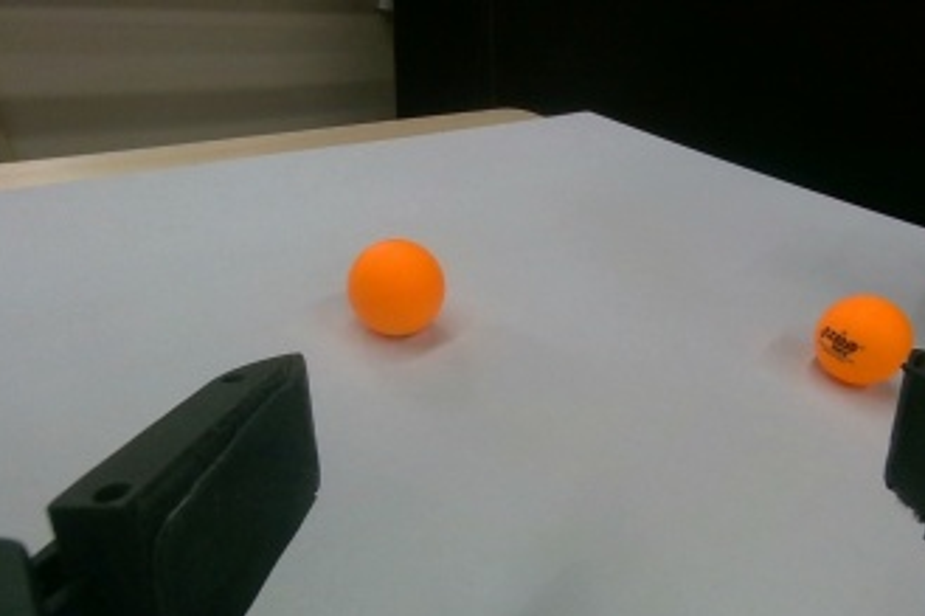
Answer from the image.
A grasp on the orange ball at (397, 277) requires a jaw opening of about 3.6 centimetres.
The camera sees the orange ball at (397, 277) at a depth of 24.0 centimetres.
